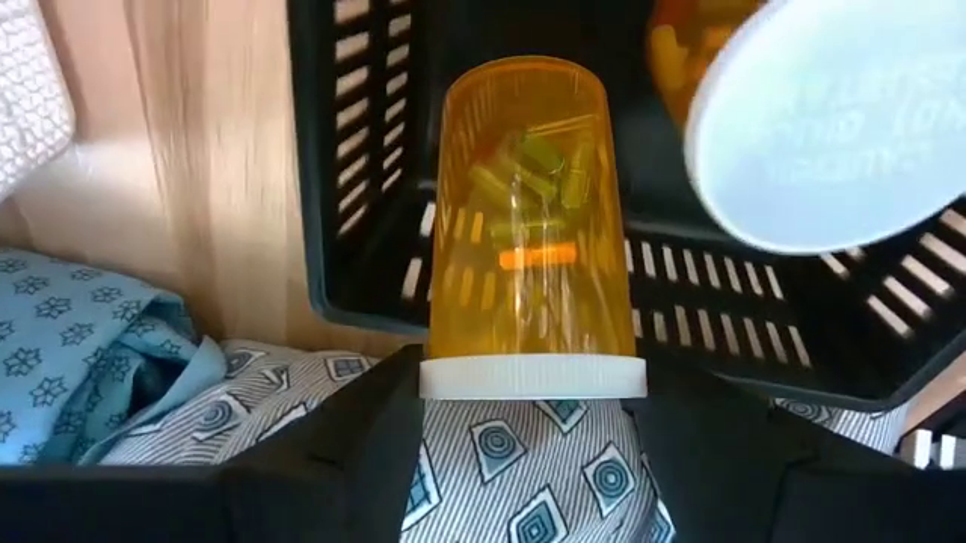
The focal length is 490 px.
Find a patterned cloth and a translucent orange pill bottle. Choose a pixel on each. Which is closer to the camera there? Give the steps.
Patterned cloth: pixel (101, 361), depth ≈ 16.1 cm
Translucent orange pill bottle: pixel (532, 332), depth ≈ 8.2 cm
Comparison: 8.2 < 16.1
Closer: translucent orange pill bottle
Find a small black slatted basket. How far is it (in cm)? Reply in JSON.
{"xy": [830, 329], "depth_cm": 13.6}
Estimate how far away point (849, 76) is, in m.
0.067
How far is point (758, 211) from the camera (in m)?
0.081
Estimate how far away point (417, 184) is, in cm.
15.0
